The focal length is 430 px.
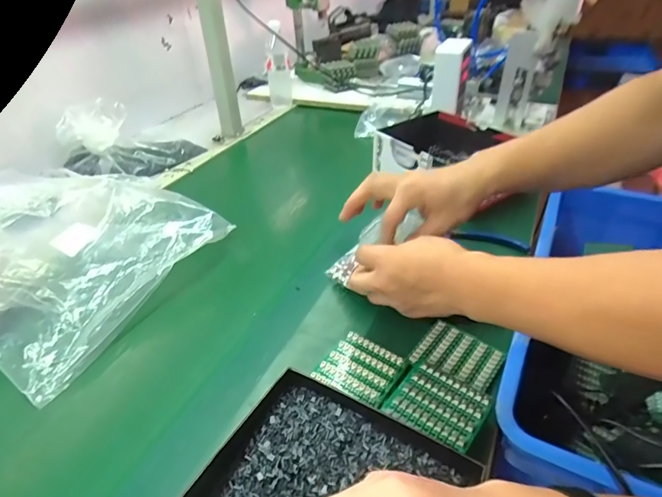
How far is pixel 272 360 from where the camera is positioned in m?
0.498

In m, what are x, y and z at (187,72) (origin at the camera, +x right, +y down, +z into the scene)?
(-0.423, -0.523, 1.262)

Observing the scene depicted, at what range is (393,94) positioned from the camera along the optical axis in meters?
1.134

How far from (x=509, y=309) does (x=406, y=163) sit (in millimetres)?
496

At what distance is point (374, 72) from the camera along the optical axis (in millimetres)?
1319

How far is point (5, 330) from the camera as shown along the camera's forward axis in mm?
505

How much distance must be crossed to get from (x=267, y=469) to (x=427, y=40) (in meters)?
1.924

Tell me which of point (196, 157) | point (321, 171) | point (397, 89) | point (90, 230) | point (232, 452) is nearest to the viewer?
point (232, 452)

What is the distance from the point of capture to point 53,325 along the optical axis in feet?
1.758

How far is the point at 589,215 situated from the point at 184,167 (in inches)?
33.48

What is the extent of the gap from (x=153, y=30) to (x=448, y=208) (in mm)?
1064

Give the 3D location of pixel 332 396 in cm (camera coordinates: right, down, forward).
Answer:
(0.1, 12.9, 37.1)

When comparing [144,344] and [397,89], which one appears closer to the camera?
[144,344]

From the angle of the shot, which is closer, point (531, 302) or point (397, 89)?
point (531, 302)

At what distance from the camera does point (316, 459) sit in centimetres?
34.7

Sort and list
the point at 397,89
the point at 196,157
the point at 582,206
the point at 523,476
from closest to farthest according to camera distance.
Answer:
the point at 523,476 < the point at 582,206 < the point at 196,157 < the point at 397,89

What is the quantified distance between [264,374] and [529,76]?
94.7 centimetres

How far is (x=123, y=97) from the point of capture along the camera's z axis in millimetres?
1164

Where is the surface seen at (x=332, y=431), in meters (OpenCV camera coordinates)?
(0.002, 0.153, 0.357)

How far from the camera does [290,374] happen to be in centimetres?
38.2

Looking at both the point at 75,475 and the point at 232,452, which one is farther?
the point at 75,475

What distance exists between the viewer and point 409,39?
1.365 meters

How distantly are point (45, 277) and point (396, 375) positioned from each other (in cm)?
48.4
